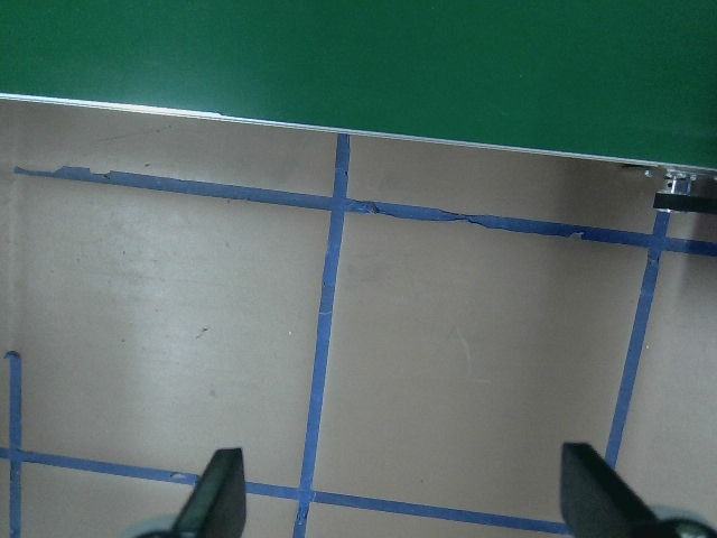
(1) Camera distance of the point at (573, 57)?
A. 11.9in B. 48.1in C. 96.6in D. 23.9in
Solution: A
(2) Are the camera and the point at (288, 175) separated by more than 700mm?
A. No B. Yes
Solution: A
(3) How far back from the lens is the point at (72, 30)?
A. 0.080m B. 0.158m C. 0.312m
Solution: C
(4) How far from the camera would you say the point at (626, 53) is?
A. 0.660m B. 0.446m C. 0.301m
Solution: C
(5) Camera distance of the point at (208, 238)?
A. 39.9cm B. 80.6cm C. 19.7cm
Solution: A
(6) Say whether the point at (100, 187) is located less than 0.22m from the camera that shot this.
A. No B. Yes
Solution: A
